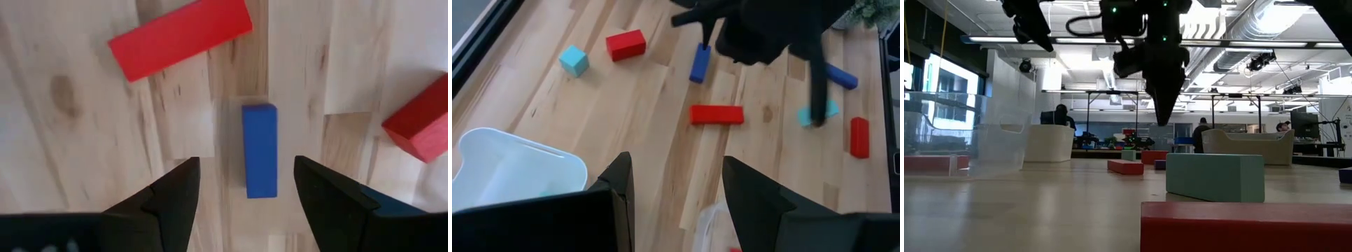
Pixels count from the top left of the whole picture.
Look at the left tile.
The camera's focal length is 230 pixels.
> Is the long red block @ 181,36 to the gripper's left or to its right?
Left.
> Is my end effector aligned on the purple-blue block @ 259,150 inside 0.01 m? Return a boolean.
False
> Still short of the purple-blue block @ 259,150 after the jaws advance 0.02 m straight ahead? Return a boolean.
True
